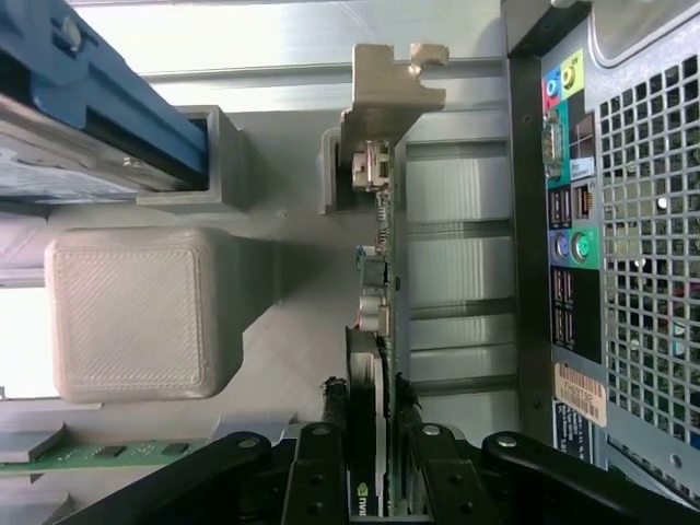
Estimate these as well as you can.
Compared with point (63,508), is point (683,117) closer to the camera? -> Yes
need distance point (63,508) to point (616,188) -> The direct distance between point (63,508) and point (616,188) works out to 281 millimeters.
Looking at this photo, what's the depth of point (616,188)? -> From the viewpoint of this photo, point (616,188) is 151 millimeters away.
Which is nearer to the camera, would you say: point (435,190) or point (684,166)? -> Out of point (435,190) and point (684,166), closest to the camera is point (684,166).
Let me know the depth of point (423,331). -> In camera coordinates, point (423,331) has a depth of 218 millimeters.
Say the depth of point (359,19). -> From where the picture was taken, point (359,19) is about 209 millimeters away.
